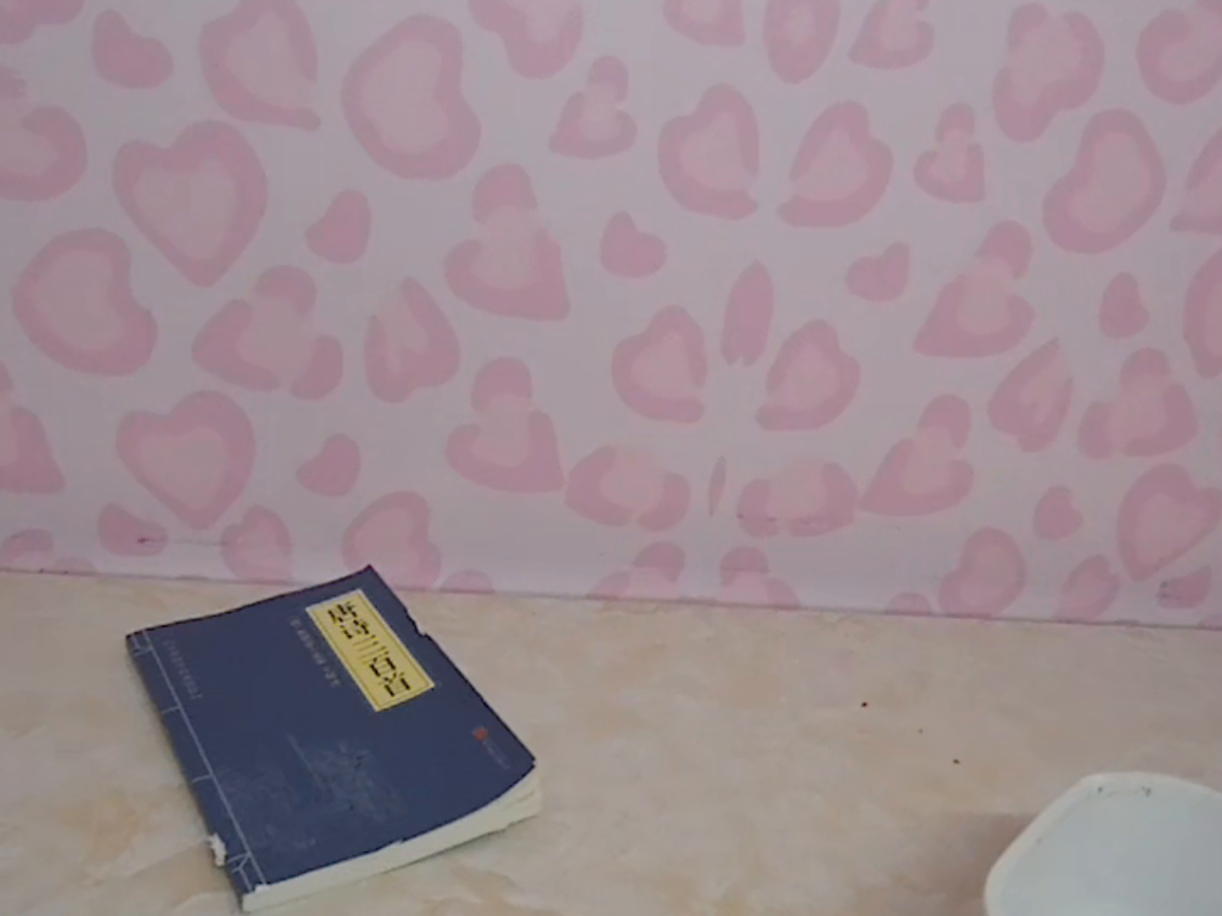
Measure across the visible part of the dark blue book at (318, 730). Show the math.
Actual span: about 13.0 cm
Edge pixels: (185, 781), (465, 674)
Span in the image = sqrt((465 - 185)^2 + (781 - 674)^2) = 300 px
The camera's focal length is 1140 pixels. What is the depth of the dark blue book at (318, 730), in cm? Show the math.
Distance from the camera = focal length * actual span / span in the image = 1140 * 13.0 / 300 = 49.4 cm
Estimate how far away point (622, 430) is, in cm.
66.5
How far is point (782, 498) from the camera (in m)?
0.70
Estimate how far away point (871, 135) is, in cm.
61.8
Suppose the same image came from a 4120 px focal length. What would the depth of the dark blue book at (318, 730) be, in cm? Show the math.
Distance from the camera = focal length * actual span / span in the image = 4120 * 13.0 / 300 = 178.5 cm
